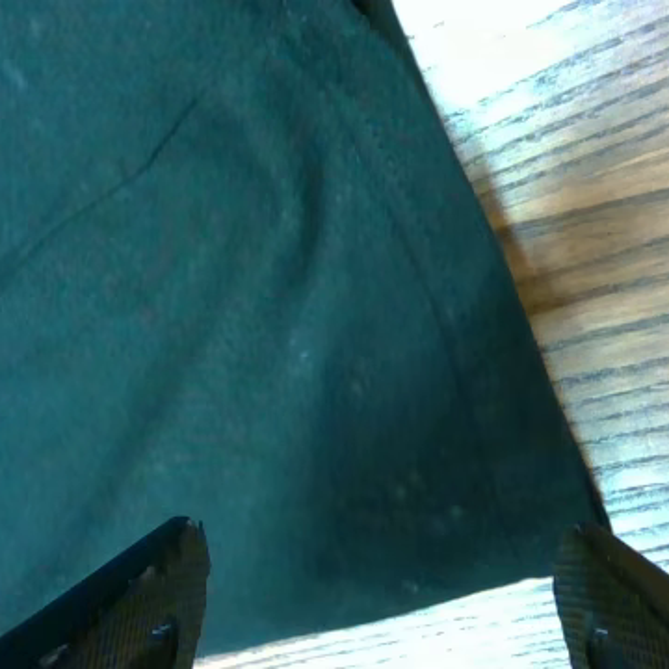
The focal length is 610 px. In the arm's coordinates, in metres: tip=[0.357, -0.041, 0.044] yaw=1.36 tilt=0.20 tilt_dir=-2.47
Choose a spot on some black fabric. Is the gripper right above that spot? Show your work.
Black fabric: at (155, 298)
Spot straight below the gripper: (413, 413)
Offset right in the picture ~ -0.064 m
Offset up in the picture ~ 0.024 m
Picture right, in the arm's axes = (cos(yaw), sin(yaw)) = (cos(1.36), sin(1.36)) = (0.209, 0.978)
Picture up, in the arm's axes = (-sin(yaw), cos(yaw)) = (-0.978, 0.209)
Move = offset right * picture right + offset up * picture up = -0.064 * (0.209, 0.978) + 0.024 * (-0.978, 0.209) = (-0.037, -0.058) m
Target = tip + move = (0.357, -0.041) + (-0.037, -0.058) = (0.320, -0.099) m
Distance to move = sqrt((-0.037)**2 + (-0.058)**2) = 0.069 m
Lined up (within 0.02 m)? 0.069 >= 0.02, so no
